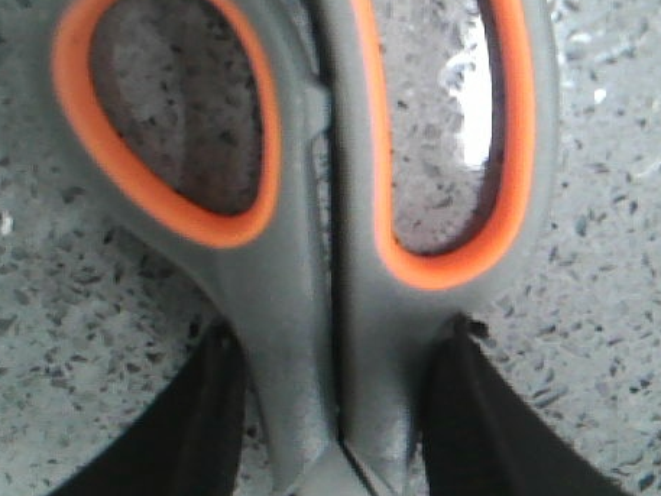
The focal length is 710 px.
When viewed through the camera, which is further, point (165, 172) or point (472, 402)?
point (165, 172)

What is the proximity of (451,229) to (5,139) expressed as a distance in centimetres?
7.6

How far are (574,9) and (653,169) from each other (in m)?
0.030

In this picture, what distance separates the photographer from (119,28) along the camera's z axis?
111 mm

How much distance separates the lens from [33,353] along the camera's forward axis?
0.425 ft

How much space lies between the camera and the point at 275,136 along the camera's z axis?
0.103m

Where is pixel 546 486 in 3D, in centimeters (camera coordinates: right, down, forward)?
(2.2, 2.4, 7.5)

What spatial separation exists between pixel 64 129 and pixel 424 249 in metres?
0.061

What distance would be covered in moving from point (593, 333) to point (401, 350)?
0.129 ft

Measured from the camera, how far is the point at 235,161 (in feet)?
0.385

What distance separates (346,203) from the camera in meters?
0.107

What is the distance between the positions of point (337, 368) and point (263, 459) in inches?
1.21

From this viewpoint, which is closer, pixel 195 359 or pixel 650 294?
pixel 195 359

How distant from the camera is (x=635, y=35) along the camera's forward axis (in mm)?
112

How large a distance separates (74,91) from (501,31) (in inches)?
2.58

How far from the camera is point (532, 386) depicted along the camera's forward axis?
5.16 inches

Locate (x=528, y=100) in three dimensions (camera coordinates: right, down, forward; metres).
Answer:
(0.031, -0.023, 0.109)

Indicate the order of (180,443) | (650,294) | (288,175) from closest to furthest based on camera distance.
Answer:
(180,443)
(288,175)
(650,294)

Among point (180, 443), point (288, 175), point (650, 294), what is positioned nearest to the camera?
point (180, 443)

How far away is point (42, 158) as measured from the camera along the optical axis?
11.9 cm

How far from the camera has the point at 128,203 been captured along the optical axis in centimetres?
10.9

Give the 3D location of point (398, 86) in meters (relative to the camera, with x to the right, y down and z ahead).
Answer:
(0.011, -0.027, 0.115)

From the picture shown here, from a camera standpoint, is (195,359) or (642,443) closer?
(195,359)
